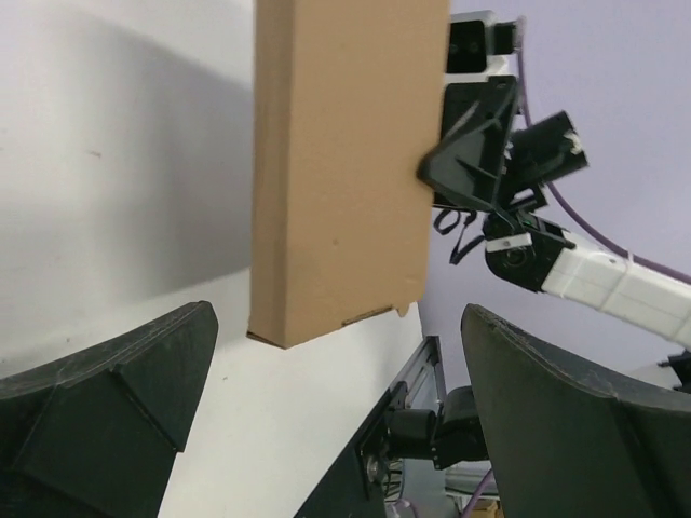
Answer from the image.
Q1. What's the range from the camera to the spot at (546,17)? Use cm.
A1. 67.8 centimetres

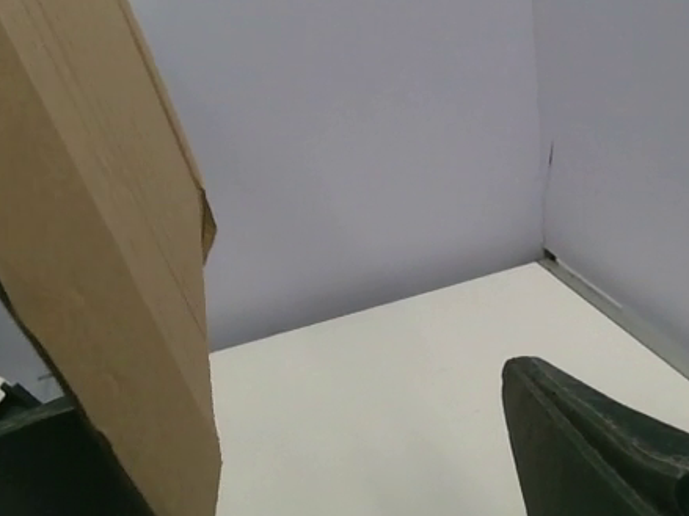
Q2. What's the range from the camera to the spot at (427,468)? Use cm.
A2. 63.8 centimetres

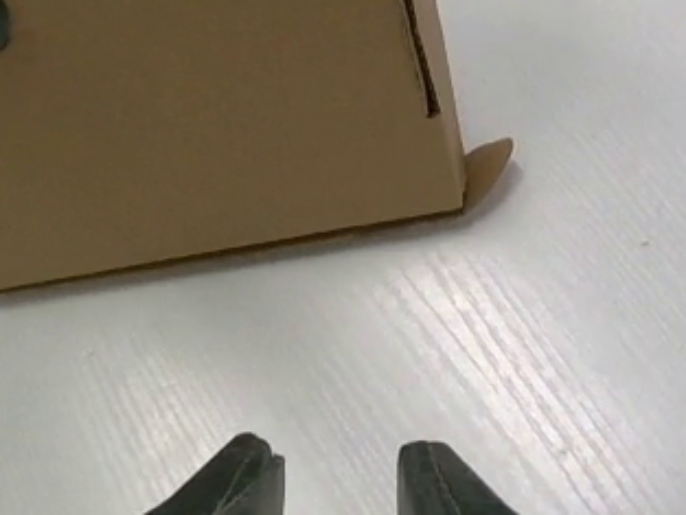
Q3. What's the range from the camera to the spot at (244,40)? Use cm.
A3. 25.3 centimetres

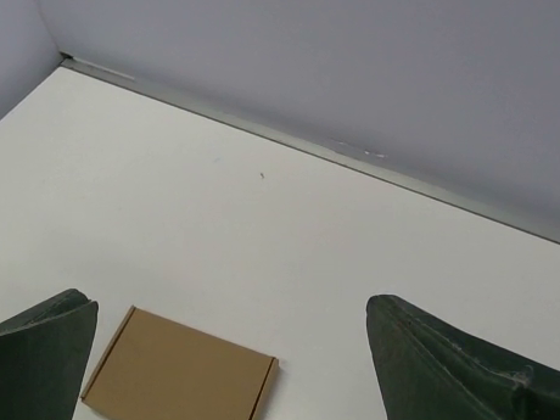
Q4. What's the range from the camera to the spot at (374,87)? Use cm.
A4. 68.1 centimetres

